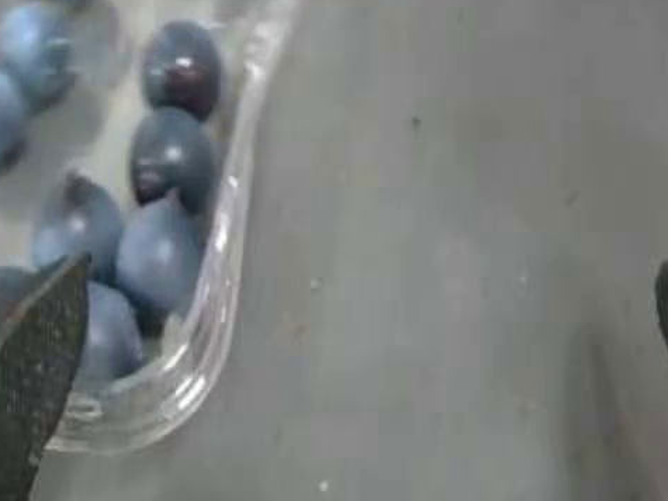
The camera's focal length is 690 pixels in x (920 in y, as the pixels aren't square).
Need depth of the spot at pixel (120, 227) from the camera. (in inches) 5.8
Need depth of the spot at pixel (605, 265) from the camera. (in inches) 5.9
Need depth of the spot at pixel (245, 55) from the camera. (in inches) 7.3
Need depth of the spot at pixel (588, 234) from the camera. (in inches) 6.1
